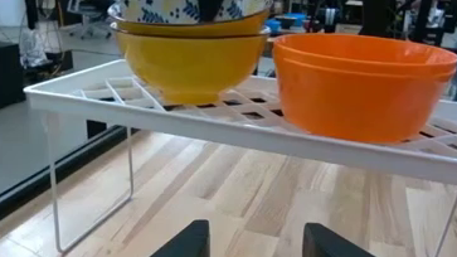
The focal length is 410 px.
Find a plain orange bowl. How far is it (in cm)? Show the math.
Location: (345, 105)
Opposite edges: (279, 93), (432, 110)
Apparent size = sqrt((432 - 279)**2 + (110 - 93)**2) = 154 px
Real size ~ 9.7 cm
Distance = focal length * real size / apparent size = 410 * 9.7 / 154 = 25.8 cm
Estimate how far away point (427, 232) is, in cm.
43.9
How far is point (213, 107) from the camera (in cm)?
31.8
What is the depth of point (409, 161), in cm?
22.9
